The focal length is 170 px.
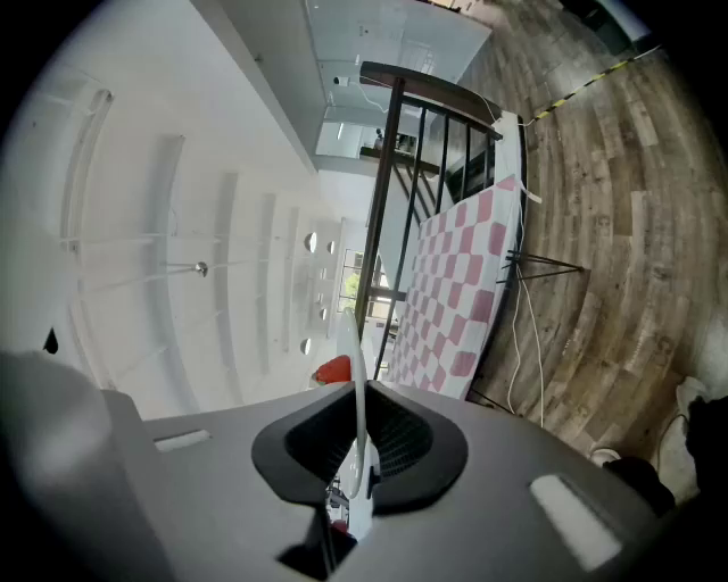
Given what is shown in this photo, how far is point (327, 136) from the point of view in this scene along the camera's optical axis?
120.34 inches

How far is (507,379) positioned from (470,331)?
2.852 feet

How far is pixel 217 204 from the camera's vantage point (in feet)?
7.609

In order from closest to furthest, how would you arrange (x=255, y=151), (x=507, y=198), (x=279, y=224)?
(x=507, y=198) < (x=255, y=151) < (x=279, y=224)

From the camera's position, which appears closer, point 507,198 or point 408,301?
point 507,198

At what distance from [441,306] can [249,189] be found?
420.9 centimetres

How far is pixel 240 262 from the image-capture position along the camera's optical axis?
10.290 feet

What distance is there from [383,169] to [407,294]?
77.1 centimetres

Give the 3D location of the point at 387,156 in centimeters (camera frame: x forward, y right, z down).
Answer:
(88.5, 13.3, -84.1)

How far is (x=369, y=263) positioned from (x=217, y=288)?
3.479m

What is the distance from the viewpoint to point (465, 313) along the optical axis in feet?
1.432

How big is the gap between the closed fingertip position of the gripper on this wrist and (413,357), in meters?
0.727

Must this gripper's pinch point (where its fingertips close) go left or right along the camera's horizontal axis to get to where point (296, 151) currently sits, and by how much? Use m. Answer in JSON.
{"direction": "left", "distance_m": 0.978}

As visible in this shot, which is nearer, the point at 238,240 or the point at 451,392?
the point at 451,392

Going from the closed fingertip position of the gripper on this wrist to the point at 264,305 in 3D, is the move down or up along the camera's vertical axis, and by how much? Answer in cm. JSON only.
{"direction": "down", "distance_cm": 26.7}

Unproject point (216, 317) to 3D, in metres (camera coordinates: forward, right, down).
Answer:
(2.860, -3.041, 0.492)

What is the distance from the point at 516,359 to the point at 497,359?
0.548 feet

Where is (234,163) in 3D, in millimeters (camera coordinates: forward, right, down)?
(2024, -2158, -2160)

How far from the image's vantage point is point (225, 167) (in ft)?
6.876

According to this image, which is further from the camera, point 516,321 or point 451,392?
point 516,321

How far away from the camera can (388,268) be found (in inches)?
95.89

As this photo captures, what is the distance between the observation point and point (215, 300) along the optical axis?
2803mm

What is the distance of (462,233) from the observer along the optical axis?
49.4 cm

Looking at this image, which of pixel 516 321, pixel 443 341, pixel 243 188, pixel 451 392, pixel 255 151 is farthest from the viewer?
pixel 243 188

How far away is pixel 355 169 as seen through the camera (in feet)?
9.822

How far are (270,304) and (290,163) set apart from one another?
367.3cm

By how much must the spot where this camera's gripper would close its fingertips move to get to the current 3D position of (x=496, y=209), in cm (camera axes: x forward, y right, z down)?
(23.9, 33.5, -26.4)
